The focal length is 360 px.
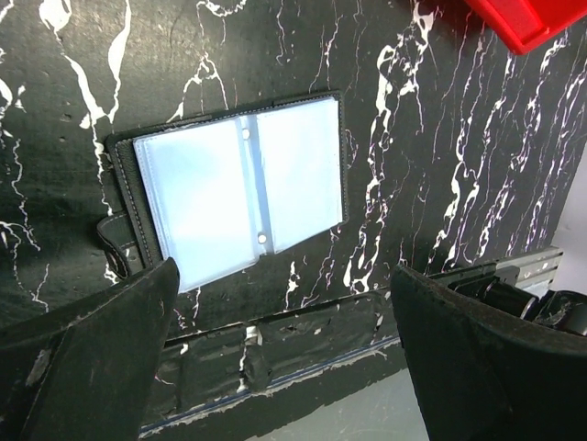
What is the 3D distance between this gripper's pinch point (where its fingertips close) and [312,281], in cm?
15.7

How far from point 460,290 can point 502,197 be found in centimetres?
13.4

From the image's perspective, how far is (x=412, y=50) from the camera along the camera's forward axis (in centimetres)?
29.0

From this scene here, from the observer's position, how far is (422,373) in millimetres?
113

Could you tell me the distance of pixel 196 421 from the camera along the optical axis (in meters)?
0.270

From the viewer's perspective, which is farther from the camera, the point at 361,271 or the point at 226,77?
the point at 361,271

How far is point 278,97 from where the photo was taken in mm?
231

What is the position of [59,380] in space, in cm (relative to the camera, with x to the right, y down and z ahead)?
(-4.7, 3.2, 7.3)

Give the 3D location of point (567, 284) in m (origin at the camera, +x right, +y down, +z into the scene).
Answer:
(0.534, 0.117, 0.676)

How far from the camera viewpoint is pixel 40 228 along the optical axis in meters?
0.175

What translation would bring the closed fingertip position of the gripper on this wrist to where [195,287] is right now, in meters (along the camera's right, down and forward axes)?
(-0.055, 0.021, 0.074)

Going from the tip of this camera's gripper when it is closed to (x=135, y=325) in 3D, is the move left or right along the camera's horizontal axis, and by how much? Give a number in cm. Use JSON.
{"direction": "left", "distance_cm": 4.4}

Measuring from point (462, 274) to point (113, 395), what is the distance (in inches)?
18.10

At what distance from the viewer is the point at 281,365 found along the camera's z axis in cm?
31.5

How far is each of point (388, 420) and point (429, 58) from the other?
432 millimetres

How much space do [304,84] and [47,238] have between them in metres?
0.177

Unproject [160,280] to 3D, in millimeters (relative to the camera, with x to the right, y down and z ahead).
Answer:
(-46, 21, 130)

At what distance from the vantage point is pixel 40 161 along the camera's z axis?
16.7cm

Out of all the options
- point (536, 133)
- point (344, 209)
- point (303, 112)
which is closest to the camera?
point (303, 112)

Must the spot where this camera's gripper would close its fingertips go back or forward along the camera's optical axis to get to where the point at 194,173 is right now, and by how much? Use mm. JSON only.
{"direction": "forward", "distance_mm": 53}

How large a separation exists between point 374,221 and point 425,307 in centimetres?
21.9

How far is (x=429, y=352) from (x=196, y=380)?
20.7 centimetres

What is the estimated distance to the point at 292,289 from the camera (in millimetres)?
291

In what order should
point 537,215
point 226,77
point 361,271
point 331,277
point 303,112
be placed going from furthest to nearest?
point 537,215 > point 361,271 > point 331,277 > point 303,112 > point 226,77

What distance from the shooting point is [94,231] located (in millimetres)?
190
